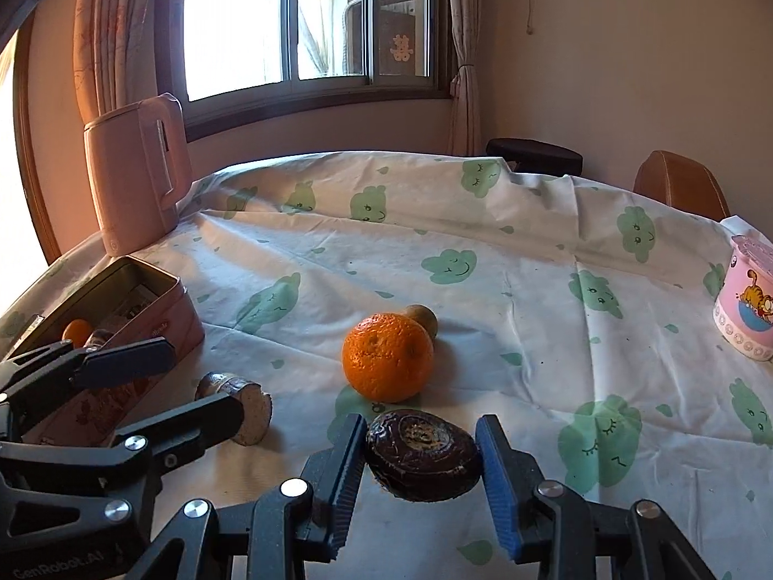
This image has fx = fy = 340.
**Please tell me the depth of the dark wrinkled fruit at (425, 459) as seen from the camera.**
10.3 cm.

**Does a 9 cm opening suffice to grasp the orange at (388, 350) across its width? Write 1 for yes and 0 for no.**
1

